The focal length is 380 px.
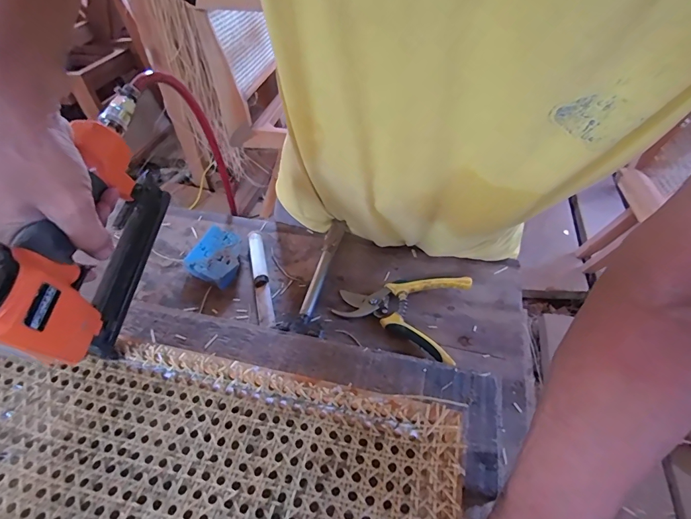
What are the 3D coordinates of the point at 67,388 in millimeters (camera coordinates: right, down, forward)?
(-267, 124, 367)

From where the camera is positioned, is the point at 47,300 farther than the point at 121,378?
No

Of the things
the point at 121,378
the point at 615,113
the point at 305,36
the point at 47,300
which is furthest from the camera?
the point at 121,378

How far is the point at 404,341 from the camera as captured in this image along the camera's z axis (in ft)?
1.68

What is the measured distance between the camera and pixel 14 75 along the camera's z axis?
25.7 centimetres

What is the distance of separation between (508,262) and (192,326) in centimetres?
45.7

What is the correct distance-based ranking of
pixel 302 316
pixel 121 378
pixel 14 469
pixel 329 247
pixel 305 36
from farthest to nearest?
pixel 329 247 > pixel 302 316 > pixel 121 378 > pixel 14 469 > pixel 305 36

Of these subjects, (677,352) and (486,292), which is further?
(486,292)

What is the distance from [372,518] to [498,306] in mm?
340

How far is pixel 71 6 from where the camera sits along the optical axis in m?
0.29

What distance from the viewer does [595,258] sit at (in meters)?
1.44

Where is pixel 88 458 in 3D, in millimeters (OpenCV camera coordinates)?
(-216, 167, 321)

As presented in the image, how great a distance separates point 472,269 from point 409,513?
374 mm

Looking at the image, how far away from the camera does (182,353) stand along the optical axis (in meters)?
0.37

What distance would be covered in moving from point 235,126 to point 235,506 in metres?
1.52

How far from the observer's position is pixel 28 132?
0.27 metres

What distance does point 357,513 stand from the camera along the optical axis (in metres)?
0.29

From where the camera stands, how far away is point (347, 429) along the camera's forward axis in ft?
1.10

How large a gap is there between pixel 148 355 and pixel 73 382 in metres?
0.07

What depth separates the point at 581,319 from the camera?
0.924 ft

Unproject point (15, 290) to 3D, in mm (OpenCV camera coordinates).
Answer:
(-215, 20, 249)

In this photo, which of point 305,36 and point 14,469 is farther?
point 14,469

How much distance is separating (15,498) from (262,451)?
0.19m
